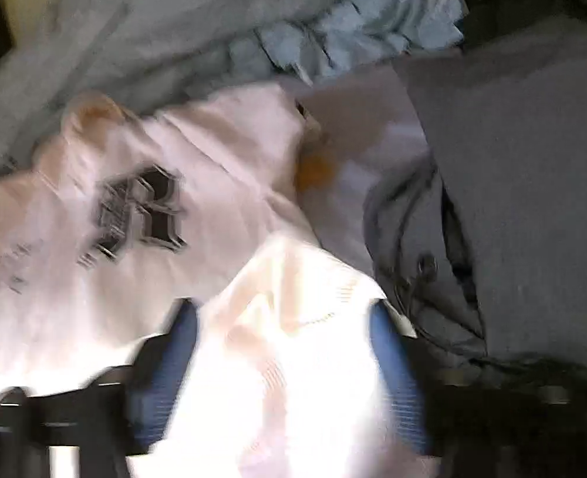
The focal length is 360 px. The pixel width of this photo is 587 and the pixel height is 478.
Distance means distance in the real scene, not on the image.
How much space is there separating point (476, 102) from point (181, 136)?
301 millimetres

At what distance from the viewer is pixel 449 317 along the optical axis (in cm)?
13.6

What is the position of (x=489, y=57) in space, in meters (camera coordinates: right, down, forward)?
(0.109, -0.097, 0.159)

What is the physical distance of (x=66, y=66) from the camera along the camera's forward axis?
49.6 centimetres

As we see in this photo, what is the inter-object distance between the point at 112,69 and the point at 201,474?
0.614 m

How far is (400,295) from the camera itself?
0.150 meters

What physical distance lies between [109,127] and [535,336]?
523mm

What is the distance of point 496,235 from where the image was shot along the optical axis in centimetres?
12.4

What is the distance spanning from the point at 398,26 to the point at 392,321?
0.631 meters

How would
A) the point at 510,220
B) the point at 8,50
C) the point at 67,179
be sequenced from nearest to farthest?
the point at 510,220 < the point at 67,179 < the point at 8,50

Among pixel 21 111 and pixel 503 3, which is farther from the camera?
pixel 21 111

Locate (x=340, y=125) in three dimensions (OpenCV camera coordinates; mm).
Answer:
(55, -132, 408)

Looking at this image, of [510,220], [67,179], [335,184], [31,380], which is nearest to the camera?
[510,220]

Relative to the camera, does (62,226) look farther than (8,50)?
No

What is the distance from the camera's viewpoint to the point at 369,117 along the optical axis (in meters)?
0.406

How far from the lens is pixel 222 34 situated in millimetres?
527

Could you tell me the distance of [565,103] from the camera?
12.4 centimetres

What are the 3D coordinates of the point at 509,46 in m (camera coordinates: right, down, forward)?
(0.123, -0.106, 0.156)

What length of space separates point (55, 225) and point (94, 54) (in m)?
0.319

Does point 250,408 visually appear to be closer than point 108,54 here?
Yes

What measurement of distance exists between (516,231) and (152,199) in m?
0.312

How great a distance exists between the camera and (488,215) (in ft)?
0.422

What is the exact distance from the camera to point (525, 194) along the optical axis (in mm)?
124
